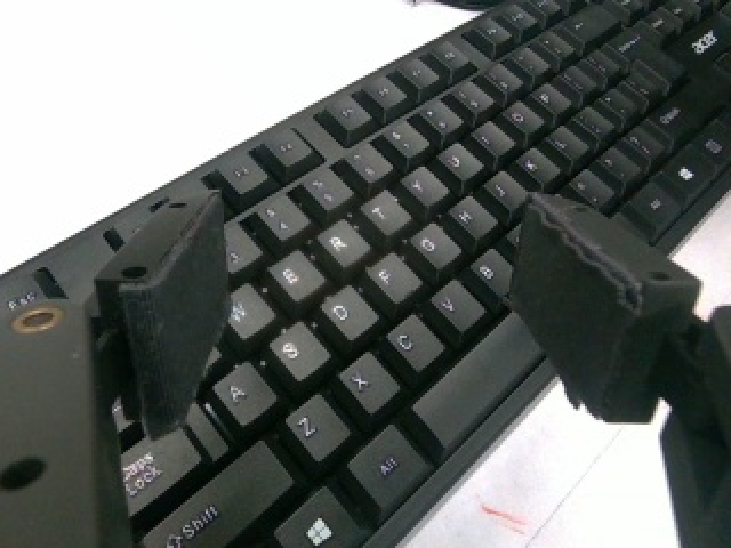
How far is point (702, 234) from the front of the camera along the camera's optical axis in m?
0.212

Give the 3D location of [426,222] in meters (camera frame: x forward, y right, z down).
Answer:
(0.171, 0.020, -0.018)

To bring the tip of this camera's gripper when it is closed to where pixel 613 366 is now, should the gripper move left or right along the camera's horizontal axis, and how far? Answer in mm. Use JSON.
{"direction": "right", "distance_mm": 40}

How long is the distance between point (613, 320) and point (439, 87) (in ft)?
0.480

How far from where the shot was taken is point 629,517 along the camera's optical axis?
0.500 feet

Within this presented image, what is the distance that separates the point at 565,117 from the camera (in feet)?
0.679

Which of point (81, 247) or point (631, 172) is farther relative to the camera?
point (631, 172)

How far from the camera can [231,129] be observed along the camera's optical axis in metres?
0.199

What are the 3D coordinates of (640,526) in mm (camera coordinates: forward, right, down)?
(152, 82, 75)

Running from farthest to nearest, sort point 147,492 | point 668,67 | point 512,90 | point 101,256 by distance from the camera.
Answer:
point 668,67
point 512,90
point 101,256
point 147,492

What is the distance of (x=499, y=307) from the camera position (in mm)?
159

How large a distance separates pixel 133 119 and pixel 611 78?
20.2 cm

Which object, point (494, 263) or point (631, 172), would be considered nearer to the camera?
point (494, 263)

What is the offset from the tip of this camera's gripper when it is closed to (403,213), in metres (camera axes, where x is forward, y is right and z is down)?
(0.058, 0.014, -0.015)

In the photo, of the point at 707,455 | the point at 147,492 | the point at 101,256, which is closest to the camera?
the point at 707,455

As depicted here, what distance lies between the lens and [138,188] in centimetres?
17.8

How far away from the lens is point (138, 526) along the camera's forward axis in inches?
4.54

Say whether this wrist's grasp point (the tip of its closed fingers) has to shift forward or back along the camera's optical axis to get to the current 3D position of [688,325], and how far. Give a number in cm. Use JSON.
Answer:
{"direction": "back", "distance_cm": 3.0}

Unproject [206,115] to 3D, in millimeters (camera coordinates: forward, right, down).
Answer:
(200, -66, -65)

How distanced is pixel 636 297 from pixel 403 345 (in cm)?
7.7

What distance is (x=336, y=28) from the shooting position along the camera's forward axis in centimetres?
24.0

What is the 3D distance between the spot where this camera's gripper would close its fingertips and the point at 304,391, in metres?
0.050

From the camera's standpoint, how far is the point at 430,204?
0.170 meters

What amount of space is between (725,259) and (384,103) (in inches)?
5.95

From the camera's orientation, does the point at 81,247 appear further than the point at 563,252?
Yes

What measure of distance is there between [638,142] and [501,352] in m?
0.114

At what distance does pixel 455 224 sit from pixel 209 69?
0.429 feet
